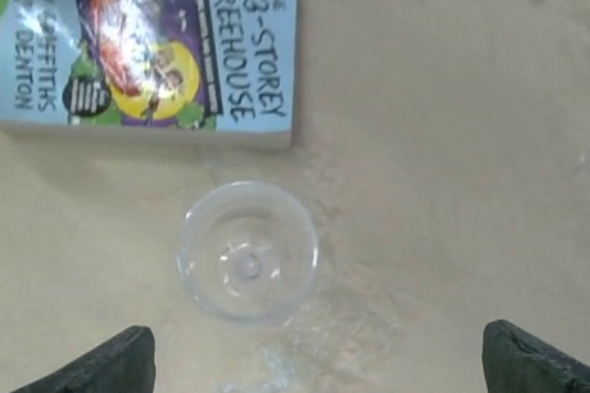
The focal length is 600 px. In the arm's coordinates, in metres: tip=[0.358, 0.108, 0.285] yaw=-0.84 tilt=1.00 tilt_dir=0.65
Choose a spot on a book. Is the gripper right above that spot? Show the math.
Book: at (123, 43)
Going straight down, the gripper lands at: (268, 323)
Gap right in the image ≈ -0.101 m
Gap up in the image ≈ 0.190 m
Image right, in the arm's axes = (cos(yaw), sin(yaw)) = (cos(-0.84), sin(-0.84)) = (0.667, -0.745)
Image up, in the arm's axes = (-sin(yaw), cos(yaw)) = (0.745, 0.667)
Move = gap right × image right + gap up × image up = -0.101 × (0.667, -0.745) + 0.190 × (0.745, 0.667) = (0.074, 0.202) m
New position = tip + move = (0.358, 0.108) + (0.074, 0.202) = (0.432, 0.310) m
Length of the move = √(0.074² + 0.202²) = 0.215 m
Lined up (within 0.02 m)? 0.215 ≥ 0.02, so no
